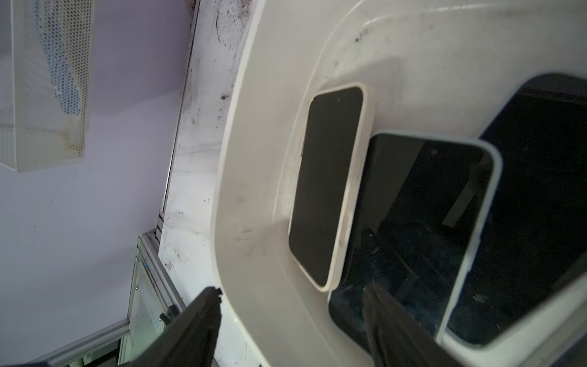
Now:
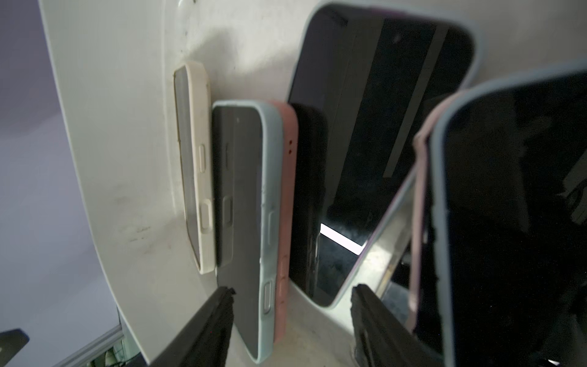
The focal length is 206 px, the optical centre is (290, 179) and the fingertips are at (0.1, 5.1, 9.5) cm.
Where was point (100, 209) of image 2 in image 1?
[225, 205]
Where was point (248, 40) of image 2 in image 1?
[418, 83]
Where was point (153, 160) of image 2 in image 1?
[272, 167]
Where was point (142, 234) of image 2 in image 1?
[246, 235]
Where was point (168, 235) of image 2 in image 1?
[265, 240]
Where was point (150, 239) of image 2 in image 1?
[251, 242]
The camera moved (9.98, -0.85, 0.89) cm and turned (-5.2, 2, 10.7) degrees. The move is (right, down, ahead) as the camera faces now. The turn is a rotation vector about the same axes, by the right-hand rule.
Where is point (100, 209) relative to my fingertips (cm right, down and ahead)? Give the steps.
Match in image 1: (225, 205)
Lens distortion: small
Corrected for the turn = (225, 205) rotated by (5.2, -2, -10.7) degrees = (222, 199)
Parallax in x = 222 − 100 = 122 px
Pixels from centre = 222 − 290 = -68 px
Depth = (focal length × move right − pixels from centre × move ahead) / parallax = (206 × 9.98 − (-68) × 0.89) / 122 = (2055.88 − (-60.52)) / 122 = 2116.4 / 122 = 17.3 cm
Right of the camera = (x − centre x) × depth / focal length = (100 − 290) × 17.3 / 206 = -16.0 cm
Down from the camera = (y − centre y) × depth / focal length = (209 − 179) × 17.3 / 206 = 2.5 cm
Offset = (right, down, depth) − fingertips = (-16.0, 2.5, 17.3) − (0.1, 5.1, 9.5) = (-16.1, -2.6, 7.8) cm
Would the fingertips close on that exact spot? no
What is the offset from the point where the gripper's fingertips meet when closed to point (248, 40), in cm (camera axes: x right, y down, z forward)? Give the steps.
Match in image 1: (418, 83)
Lens distortion: small
Corrected for the turn = (418, 83) rotated by (5.2, -2, -10.7) degrees = (392, 39)
Parallax in x = 392 − 248 = 144 px
Pixels from centre = 392 − 290 = 102 px
Depth = (focal length × move right − pixels from centre × move ahead) / parallax = (206 × 9.98 − 102 × 0.89) / 144 = (2055.88 − 90.78) / 144 = 1965.1 / 144 = 13.6 cm
Right of the camera ≈ -2.8 cm
Down from the camera ≈ -8.5 cm
Offset = (right, down, depth) − fingertips = (-2.8, -8.5, 13.6) − (0.1, 5.1, 9.5) = (-2.9, -13.6, 4.1) cm
Would the fingertips close on that exact spot? no
